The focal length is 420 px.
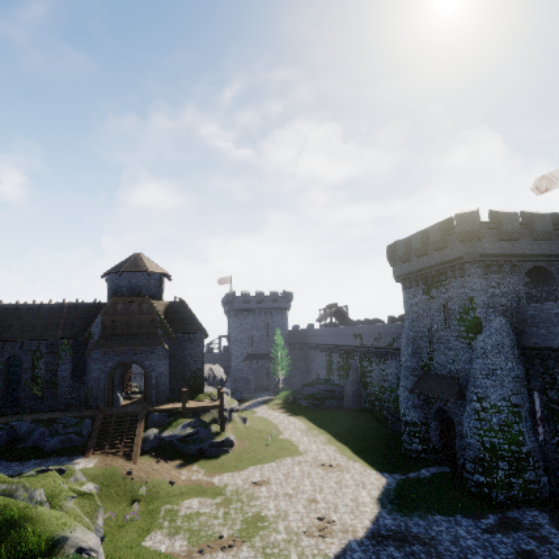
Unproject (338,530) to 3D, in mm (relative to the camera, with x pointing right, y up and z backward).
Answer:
(2900, -12102, -20390)

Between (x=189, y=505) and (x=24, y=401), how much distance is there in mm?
20794

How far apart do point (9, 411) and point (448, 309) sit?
35993 millimetres

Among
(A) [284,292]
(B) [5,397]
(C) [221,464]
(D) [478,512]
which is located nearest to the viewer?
(D) [478,512]

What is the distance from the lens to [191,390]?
3982 cm

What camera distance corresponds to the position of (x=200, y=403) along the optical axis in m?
36.1

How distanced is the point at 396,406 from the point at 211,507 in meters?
22.1

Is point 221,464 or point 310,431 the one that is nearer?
point 221,464

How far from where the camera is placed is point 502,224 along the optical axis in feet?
84.7

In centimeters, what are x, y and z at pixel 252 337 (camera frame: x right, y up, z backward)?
(-455, -1002, -7367)

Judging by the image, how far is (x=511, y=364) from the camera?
24.7 m

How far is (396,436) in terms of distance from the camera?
123ft

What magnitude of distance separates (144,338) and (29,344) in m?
10.2

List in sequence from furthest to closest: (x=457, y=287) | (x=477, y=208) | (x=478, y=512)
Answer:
(x=457, y=287), (x=477, y=208), (x=478, y=512)

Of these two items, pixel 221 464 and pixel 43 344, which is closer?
pixel 221 464

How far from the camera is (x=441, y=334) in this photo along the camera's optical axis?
29.7m

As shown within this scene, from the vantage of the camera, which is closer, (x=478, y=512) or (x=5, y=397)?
(x=478, y=512)

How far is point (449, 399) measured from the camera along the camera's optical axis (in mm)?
28916

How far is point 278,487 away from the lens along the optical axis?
87.2ft

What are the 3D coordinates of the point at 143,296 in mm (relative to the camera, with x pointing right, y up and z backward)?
(-11860, -1489, -37843)

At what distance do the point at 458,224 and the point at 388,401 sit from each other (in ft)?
84.2

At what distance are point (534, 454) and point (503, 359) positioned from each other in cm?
566

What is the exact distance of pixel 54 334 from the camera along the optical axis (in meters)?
38.0
